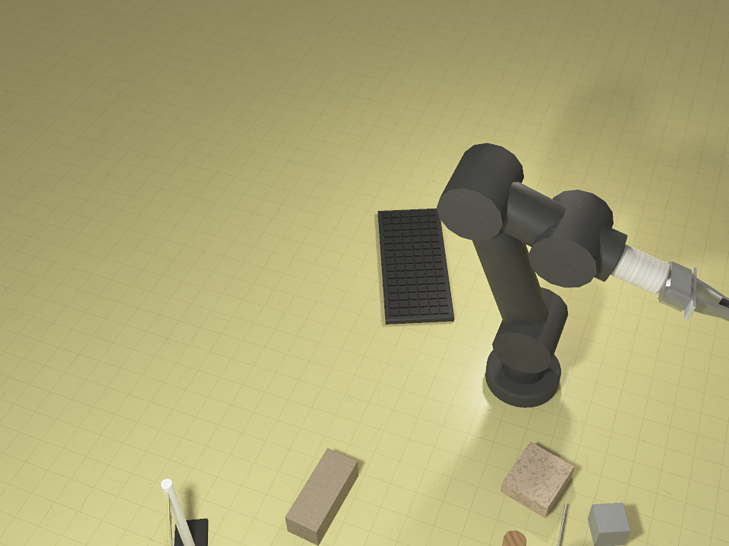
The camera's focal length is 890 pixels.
distance from camera to the keyboard @ (414, 267) (feet)? Reply in plain English.
=> The keyboard @ (414, 267) sits about 5.8ft away.
Where along the depth axis is the box @ (537, 479), counting from the camera (feet)? Reply in plain English.
=> Roughly 4.7ft.
Tell me the distance from the camera to the cube @ (608, 524). Use feet. Reply in plain English.
=> About 4.5ft from the camera.
Give me the depth of the spot at (394, 269). Use feet. Reply in plain English.
=> It's roughly 5.8ft from the lens.
If I drew a straight line from the cube @ (608, 524) to the keyboard @ (414, 267), how long would it be (feet)? Reply in plain English.
=> I get 2.1ft.
closest to cam between the spot at (542, 381) and the spot at (390, 251)? Reply in plain English.
=> It's the spot at (542, 381).
Depth of the spot at (445, 300) from the viewer (feet)? Reply in plain English.
=> 5.6ft from the camera.
Based on this photo, what's the distance between the spot at (512, 171) and the box @ (537, 479) (feet)? Reply in plain English.
=> About 1.6ft apart.
